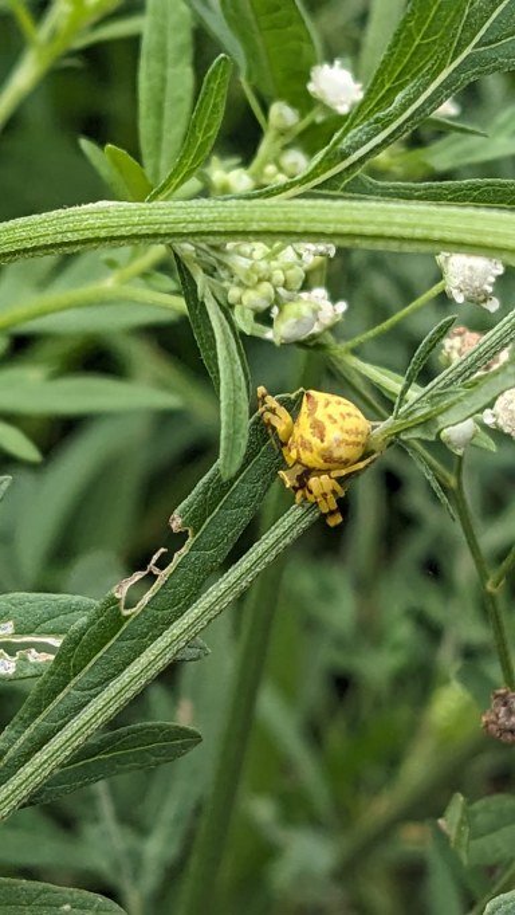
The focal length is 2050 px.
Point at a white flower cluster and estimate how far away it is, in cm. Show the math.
Pixel: (276, 289)
Opposite edges: (212, 250), (333, 324)
Span in the image = √((333 − 212)² + (324 − 250)²) = 142 px
Physical span ≈ 1.1 cm
Depth = focal length × physical span / span in the image = 2050 × 1.1 / 142 = 15.9 cm
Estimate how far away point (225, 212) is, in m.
0.145
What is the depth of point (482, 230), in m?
0.139
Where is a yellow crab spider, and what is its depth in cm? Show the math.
Pixel: (318, 446)
Opposite edges: (305, 392), (342, 519)
Span in the image = √((342 − 305)² + (519 − 392)²) = 132 px
Physical span ≈ 1.0 cm
Depth = focal length × physical span / span in the image = 2050 × 1.0 / 132 = 15.5 cm
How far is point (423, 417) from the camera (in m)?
0.152
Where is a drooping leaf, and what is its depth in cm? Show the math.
Pixel: (120, 756)
Opposite edges: (28, 800), (192, 729)
Span in the image = √((192 − 28)² + (800 − 729)²) = 179 px
Physical span ≈ 1.4 cm
Depth = focal length × physical span / span in the image = 2050 × 1.4 / 179 = 16.0 cm
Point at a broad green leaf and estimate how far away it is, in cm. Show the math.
Pixel: (230, 389)
Opposite edges: (211, 295), (235, 472)
Span in the image = √((235 − 211)² + (472 − 295)²) = 179 px
Physical span ≈ 1.3 cm
Depth = focal length × physical span / span in the image = 2050 × 1.3 / 179 = 14.9 cm
